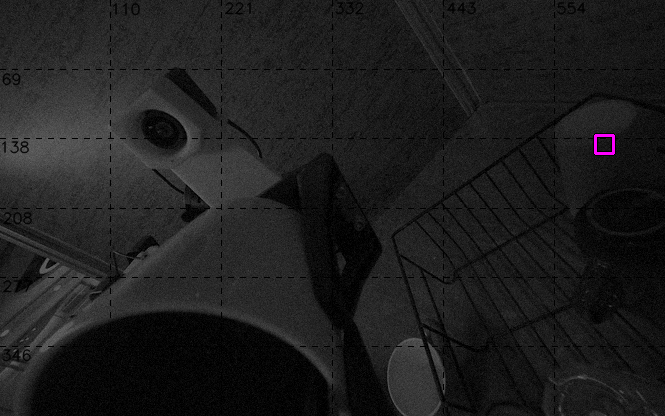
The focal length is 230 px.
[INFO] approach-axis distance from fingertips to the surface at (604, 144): 170 mm
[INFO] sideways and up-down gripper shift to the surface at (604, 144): 282 mm right; 31 mm up
